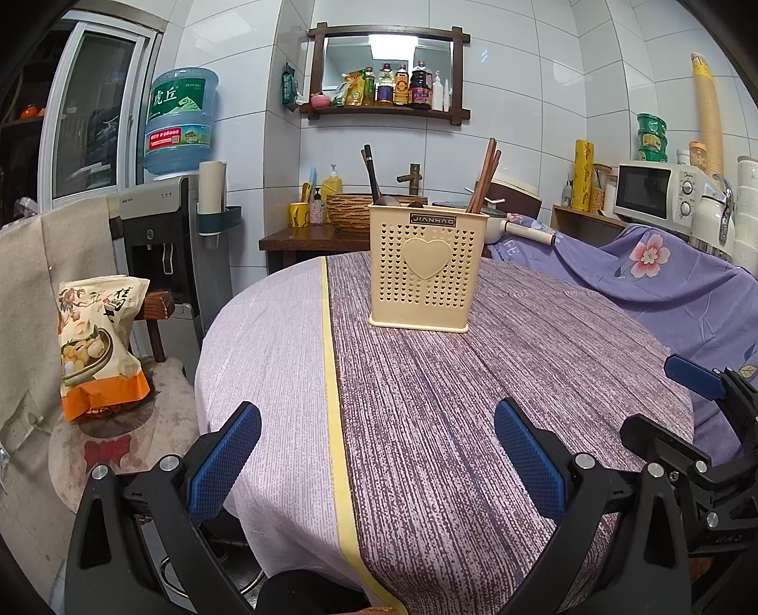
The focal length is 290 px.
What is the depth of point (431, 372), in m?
0.295
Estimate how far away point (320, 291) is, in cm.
48.3
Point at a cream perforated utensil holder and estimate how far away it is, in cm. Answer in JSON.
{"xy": [425, 252], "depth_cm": 33.2}
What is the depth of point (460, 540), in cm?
13.3
